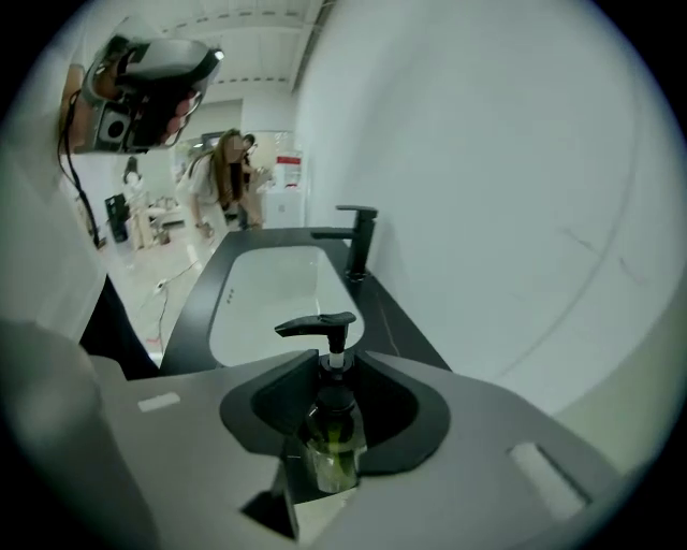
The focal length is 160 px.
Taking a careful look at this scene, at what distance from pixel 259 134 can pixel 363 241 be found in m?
3.69

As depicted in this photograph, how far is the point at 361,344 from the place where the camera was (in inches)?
10.82

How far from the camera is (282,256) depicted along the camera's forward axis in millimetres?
570

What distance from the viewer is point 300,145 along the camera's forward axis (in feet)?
3.66

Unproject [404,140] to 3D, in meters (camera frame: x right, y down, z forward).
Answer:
(0.134, -0.290, 0.285)

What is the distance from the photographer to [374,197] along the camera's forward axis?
0.42 metres

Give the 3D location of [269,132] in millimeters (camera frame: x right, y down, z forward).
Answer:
(-1434, -2754, 2444)

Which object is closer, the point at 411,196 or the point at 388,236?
the point at 411,196

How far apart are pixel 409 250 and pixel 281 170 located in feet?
4.21

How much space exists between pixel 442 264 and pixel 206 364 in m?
0.43

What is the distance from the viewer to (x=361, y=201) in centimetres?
49.1

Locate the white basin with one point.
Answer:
(274, 289)

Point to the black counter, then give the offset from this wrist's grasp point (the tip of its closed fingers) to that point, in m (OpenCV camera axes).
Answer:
[205,292], offset (-0.328, -0.003, 0.218)

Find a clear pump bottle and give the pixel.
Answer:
(334,434)

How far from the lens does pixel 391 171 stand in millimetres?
343

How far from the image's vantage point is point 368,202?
0.45 m

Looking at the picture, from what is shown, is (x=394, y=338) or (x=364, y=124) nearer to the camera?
(x=394, y=338)

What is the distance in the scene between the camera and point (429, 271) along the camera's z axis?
283 millimetres

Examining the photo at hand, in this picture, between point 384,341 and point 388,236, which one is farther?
point 388,236

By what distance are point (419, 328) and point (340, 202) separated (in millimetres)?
558
